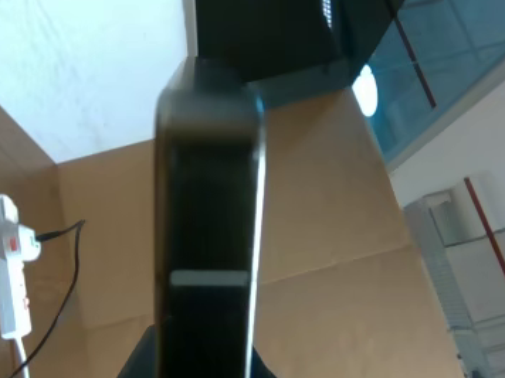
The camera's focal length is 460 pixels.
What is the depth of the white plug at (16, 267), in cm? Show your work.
True span ~ 20.2 cm
Endpoints: (7, 197), (26, 335)
Span in pixels = sqrt((26 - 7)**2 + (335 - 197)**2) = 139 px
Distance = focal length * true span / span in pixels = 460 * 20.2 / 139 = 66.8 cm
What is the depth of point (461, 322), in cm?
317.5
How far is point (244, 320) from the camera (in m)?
0.061
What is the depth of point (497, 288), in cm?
298.6
